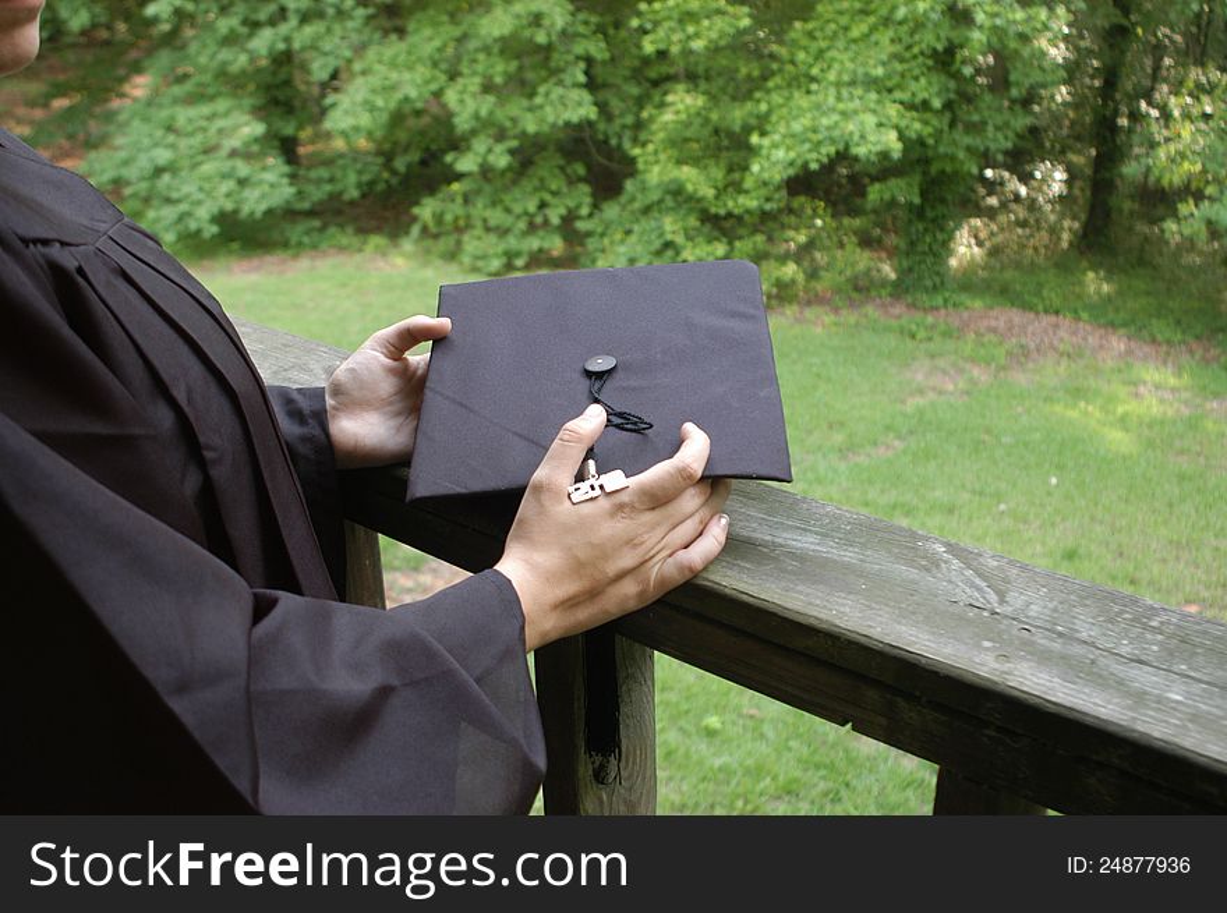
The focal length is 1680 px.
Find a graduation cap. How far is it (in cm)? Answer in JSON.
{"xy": [608, 364], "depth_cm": 112.3}
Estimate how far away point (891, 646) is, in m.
0.931
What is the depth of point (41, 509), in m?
0.858
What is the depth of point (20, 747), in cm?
87.7
